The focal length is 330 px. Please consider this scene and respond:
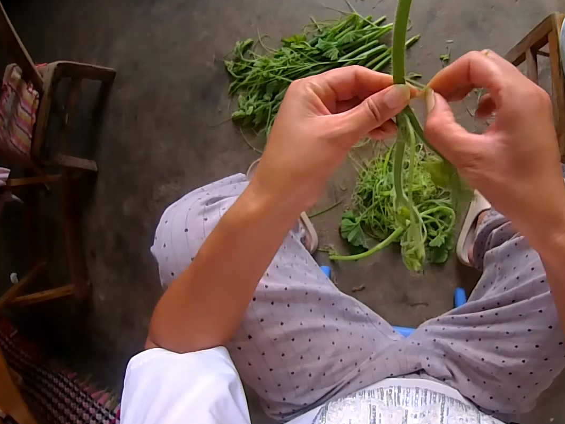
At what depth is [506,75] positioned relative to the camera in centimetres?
14.2

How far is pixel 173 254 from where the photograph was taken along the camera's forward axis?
1.087 feet

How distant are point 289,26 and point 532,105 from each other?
29.02 inches

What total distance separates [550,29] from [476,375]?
0.60 m

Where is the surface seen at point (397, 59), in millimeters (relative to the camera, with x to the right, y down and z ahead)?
(70, -100, 185)

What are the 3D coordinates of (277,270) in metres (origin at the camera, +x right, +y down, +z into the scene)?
(-0.007, 0.073, 0.413)

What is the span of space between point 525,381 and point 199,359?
1.214 feet

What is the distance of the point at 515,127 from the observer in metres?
0.14

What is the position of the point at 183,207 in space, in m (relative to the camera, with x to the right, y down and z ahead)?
(-0.114, -0.004, 0.363)

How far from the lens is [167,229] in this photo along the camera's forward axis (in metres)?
0.35

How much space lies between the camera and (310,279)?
46.5cm

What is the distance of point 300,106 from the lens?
0.696 ft

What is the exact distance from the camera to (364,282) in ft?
2.53

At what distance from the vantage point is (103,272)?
1018 millimetres

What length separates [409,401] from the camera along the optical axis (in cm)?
26.6

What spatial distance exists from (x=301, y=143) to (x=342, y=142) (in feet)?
0.09
